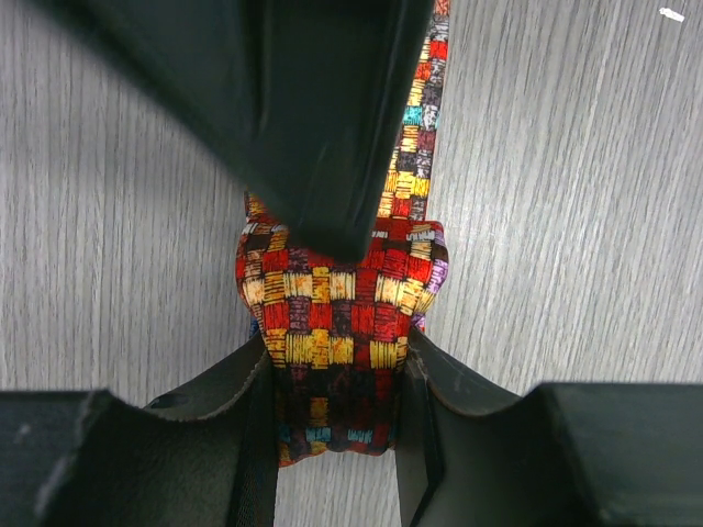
The point at x=519, y=123 or the point at x=444, y=419, farther from camera?
the point at x=519, y=123
How far is the point at x=469, y=103 from where the picture was taken? A rough figure will do.
0.15 m
Compared to the point at x=339, y=240, how much farther from the lens is the point at x=452, y=204? A rough figure will do.
0.07 m
Which lies at the greater depth: the point at x=372, y=426 or the point at x=506, y=312?
the point at x=506, y=312
